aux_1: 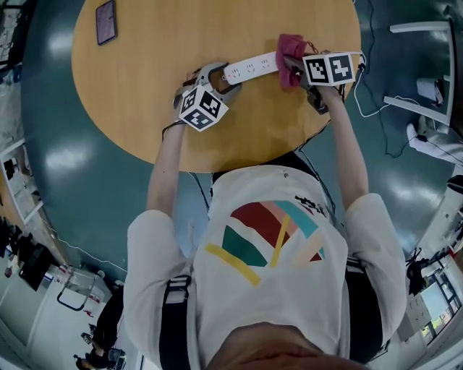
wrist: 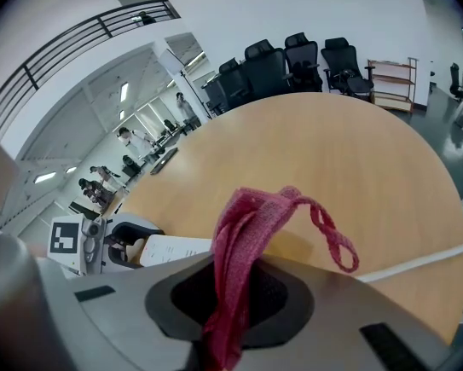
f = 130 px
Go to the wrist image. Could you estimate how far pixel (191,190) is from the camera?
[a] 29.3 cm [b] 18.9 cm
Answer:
[a]
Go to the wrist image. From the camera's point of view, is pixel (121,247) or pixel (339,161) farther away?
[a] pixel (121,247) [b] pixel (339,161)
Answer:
[a]
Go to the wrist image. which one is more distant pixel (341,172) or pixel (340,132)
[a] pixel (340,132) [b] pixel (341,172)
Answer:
[a]
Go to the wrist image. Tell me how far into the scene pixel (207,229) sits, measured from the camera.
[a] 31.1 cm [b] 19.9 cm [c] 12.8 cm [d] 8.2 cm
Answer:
[b]
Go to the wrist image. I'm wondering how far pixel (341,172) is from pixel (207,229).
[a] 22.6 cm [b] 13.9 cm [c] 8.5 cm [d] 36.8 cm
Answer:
[a]
